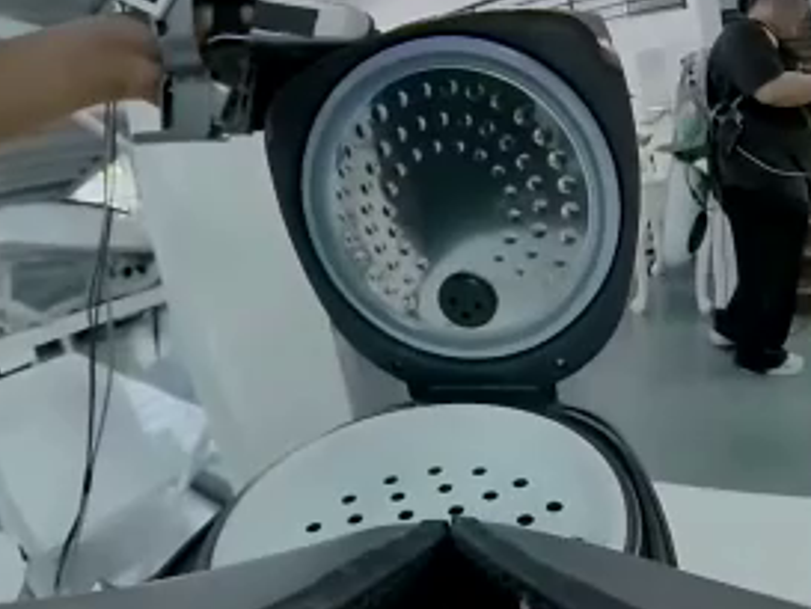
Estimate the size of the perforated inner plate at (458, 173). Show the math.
Actual size ≈ 23.3 cm
Edges: (460, 37), (460, 357)
Apparent size = 357 − 37 = 320 px
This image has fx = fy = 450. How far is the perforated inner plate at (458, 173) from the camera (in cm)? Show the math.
Distance from the camera = focal length × actual size ÷ apparent size = 450 × 23.3 ÷ 320 = 32.8 cm
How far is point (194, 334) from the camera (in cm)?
80.9
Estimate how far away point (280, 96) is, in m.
0.30
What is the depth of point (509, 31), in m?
0.25
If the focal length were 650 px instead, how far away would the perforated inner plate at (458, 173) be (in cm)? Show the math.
Distance from the camera = focal length × actual size ÷ apparent size = 650 × 23.3 ÷ 320 = 47.3 cm
